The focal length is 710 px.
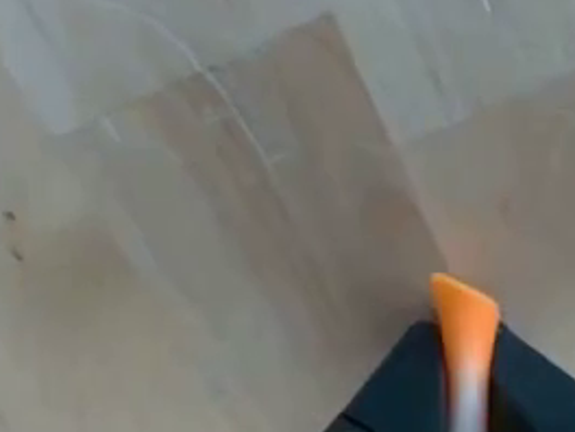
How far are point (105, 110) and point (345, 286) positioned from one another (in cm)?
3.4

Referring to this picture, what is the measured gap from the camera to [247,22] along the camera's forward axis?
0.076m

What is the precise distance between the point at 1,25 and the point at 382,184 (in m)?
0.044

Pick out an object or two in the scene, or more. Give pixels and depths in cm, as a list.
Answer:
- orange utensil (462,345): 8.0 cm

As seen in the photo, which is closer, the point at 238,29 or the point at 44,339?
the point at 238,29

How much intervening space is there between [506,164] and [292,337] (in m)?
0.034

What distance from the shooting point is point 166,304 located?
0.092m

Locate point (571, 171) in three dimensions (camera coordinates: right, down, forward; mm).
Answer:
(32, -5, 75)

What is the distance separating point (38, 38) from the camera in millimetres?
81

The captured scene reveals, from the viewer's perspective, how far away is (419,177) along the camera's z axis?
0.079 meters

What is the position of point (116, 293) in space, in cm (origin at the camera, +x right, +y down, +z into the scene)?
(-2.1, 1.0, 9.2)

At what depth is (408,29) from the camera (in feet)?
0.240

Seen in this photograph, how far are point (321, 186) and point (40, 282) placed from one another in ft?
0.125

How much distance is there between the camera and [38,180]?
88 mm

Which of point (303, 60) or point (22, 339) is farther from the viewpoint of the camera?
point (22, 339)

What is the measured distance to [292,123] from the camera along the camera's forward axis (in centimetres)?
8.0

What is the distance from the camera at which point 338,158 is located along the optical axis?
0.080 m
